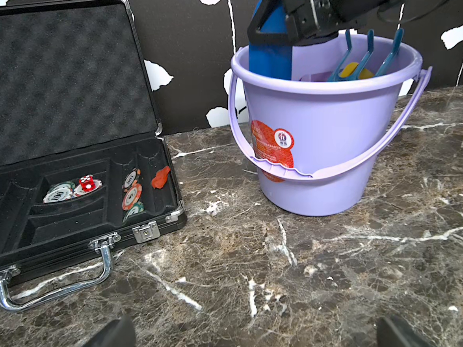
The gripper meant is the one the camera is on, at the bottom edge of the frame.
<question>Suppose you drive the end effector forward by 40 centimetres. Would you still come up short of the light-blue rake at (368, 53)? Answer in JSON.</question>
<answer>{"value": false}</answer>
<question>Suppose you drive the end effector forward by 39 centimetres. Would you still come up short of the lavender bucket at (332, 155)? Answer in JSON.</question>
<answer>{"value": false}</answer>
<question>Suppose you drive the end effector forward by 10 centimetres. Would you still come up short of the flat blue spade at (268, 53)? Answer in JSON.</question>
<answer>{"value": true}</answer>
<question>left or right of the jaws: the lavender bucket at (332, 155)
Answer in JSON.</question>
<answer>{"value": "right"}</answer>
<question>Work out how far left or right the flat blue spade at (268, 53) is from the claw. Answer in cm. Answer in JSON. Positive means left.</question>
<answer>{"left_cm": -1.6}</answer>
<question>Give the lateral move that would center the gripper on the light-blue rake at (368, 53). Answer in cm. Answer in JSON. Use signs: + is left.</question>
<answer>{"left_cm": -14.6}</answer>
